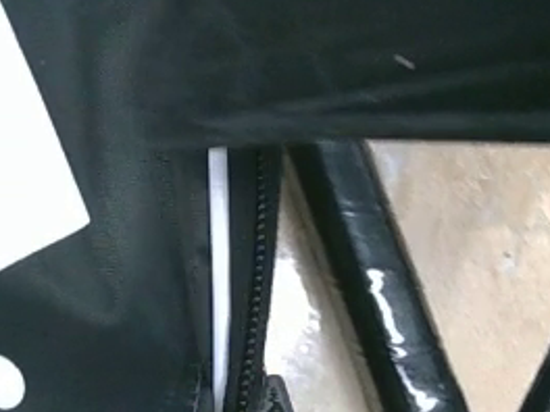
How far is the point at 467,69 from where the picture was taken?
0.289 ft

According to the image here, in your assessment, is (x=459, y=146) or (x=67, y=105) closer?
(x=67, y=105)

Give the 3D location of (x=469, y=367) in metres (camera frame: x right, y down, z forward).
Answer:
(0.063, 0.052, 0.260)

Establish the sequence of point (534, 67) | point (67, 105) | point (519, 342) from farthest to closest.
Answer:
point (519, 342), point (67, 105), point (534, 67)

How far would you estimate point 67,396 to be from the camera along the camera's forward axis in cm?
16.4

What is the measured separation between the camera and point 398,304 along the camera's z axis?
23.2cm

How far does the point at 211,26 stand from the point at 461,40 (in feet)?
0.103

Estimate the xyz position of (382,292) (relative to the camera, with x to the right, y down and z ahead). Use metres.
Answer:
(0.031, 0.025, 0.232)

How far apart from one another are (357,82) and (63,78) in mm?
86

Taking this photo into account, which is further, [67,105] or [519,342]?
[519,342]

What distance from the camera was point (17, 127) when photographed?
0.165 meters

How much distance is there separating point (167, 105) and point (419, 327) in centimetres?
14.4

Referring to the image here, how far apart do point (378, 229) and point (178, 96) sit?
0.445 feet

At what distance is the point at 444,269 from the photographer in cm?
26.2

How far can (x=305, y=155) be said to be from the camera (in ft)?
0.776

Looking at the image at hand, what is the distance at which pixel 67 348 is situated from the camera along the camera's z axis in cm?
16.4

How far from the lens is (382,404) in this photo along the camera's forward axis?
0.234m

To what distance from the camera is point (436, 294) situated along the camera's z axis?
0.261m

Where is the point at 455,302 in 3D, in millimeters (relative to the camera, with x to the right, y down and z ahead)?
(58, 32, 262)

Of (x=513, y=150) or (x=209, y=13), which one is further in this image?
(x=513, y=150)

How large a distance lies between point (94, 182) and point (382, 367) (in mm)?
109

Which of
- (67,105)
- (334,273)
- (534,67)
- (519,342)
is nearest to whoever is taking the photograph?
(534,67)
